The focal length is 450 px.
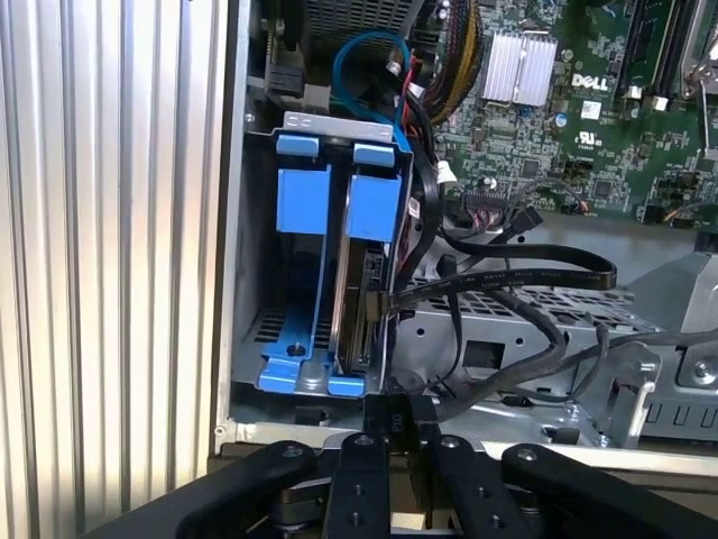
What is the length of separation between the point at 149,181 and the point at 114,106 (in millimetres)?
56

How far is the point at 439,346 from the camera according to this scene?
0.263 meters

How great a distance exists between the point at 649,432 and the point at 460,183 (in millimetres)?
206

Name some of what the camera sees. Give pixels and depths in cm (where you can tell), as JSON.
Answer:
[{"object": "bright blue carrier", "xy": [370, 207], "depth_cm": 18.5}, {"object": "disk", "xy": [359, 301], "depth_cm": 20.0}, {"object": "black flat wire", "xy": [505, 275]}]

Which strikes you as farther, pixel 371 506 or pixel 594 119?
pixel 594 119

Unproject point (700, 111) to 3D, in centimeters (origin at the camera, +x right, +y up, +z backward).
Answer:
(23.0, 10.9, -29.5)

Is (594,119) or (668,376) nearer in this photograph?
(668,376)

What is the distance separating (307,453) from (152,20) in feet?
1.052

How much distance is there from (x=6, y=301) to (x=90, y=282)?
67 millimetres

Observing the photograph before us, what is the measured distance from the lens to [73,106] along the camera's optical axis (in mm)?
311

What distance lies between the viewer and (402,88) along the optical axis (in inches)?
8.94

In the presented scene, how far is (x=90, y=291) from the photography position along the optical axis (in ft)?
1.120

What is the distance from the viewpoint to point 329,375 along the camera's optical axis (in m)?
0.208

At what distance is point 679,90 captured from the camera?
1.008 ft

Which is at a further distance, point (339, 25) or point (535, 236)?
point (535, 236)

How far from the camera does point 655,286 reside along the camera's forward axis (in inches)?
11.47

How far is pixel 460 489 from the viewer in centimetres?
9.4

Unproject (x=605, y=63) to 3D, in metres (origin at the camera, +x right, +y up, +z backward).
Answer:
(0.169, 0.145, -0.302)
